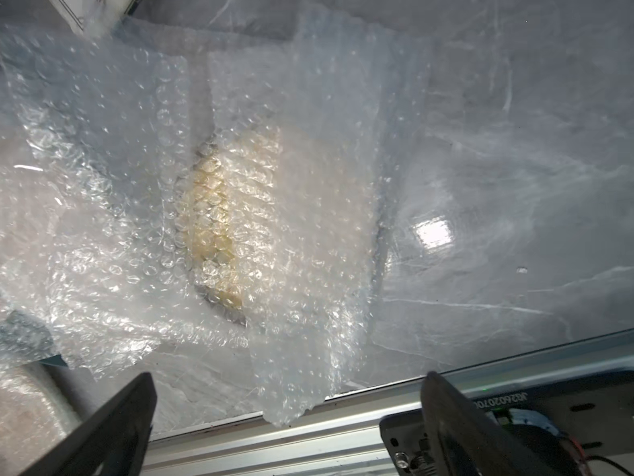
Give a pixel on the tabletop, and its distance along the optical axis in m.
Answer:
(536, 165), 0.182 m

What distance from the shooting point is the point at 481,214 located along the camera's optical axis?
0.194m

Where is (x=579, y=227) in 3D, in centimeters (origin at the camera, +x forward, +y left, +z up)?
(19.4, -16.8, 0.7)

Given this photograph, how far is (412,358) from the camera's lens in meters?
0.240

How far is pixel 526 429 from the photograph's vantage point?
0.223 meters

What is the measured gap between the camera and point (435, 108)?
174 mm

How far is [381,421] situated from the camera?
267 millimetres

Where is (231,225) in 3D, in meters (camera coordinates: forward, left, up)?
(0.172, 0.057, 0.008)

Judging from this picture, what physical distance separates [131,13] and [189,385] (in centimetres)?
30.4

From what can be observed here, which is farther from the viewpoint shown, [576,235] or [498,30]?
[576,235]

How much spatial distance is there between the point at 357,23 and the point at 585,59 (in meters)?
0.125

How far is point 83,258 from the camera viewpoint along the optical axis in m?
0.175

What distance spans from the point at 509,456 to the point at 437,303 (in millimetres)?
161

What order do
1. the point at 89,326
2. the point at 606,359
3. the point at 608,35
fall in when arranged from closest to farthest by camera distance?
the point at 608,35 → the point at 89,326 → the point at 606,359

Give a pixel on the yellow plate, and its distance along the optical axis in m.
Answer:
[214,231], 0.179 m

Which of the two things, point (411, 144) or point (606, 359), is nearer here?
point (411, 144)

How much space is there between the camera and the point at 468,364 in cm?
23.9

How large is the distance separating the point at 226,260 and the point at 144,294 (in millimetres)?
68

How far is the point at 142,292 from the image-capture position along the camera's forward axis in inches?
7.34
